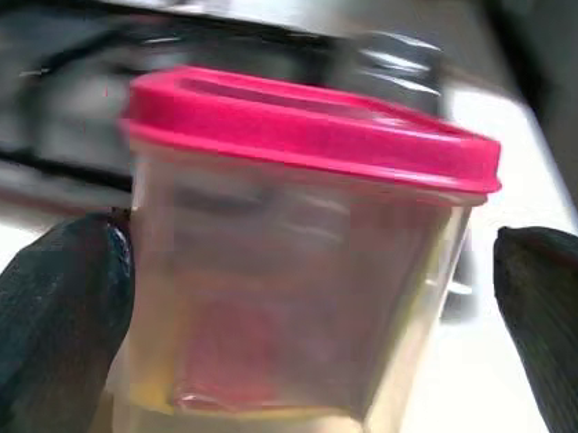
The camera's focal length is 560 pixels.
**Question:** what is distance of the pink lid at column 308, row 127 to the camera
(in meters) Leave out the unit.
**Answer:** 0.084

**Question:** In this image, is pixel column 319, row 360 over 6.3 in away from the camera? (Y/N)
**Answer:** N

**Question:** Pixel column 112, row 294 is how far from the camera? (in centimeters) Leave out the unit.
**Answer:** 8.8

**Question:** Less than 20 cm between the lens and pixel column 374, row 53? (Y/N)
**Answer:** N

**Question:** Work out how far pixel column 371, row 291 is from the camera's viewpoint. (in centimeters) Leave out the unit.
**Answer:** 10.0

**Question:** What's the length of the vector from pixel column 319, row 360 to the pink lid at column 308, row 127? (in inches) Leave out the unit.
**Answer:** 1.8

